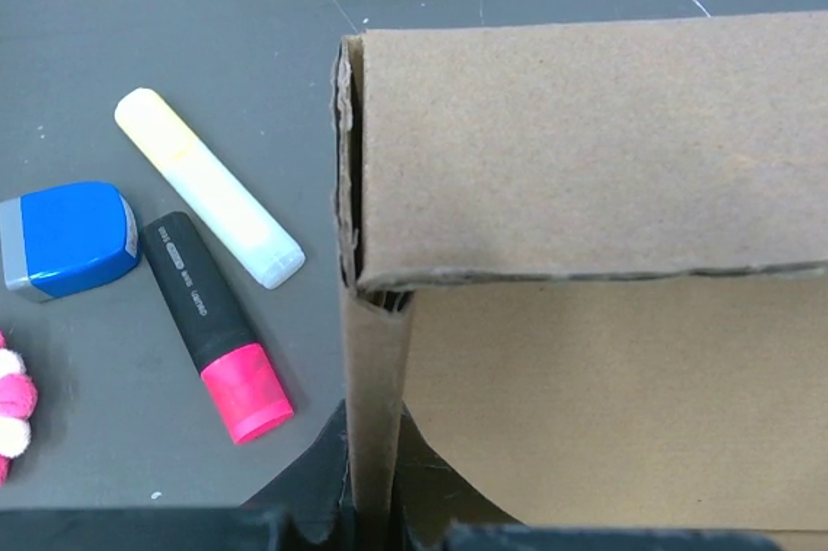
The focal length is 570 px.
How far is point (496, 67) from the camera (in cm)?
7.9
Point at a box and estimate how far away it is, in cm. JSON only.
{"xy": [595, 147], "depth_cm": 7.0}
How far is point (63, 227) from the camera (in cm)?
23.8
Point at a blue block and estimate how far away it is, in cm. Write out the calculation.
Location: (69, 240)
Endpoints: (2, 255), (135, 223)
Size in pixels = √((135 - 2)² + (255 - 223)²) = 137 px
True size ≈ 5.5 cm
Depth = focal length × true size / size in pixels = 570 × 5.5 / 137 = 22.9 cm
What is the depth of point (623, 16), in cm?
27.6
